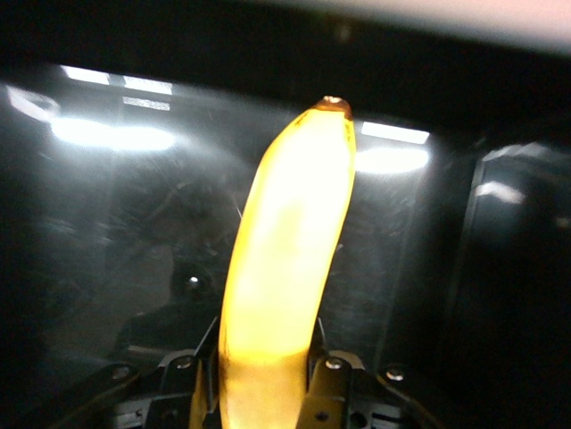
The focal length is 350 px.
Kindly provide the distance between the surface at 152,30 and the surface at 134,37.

1.3cm.

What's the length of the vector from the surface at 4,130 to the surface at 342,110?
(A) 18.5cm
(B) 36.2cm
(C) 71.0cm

A

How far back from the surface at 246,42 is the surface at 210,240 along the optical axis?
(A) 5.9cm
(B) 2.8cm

A

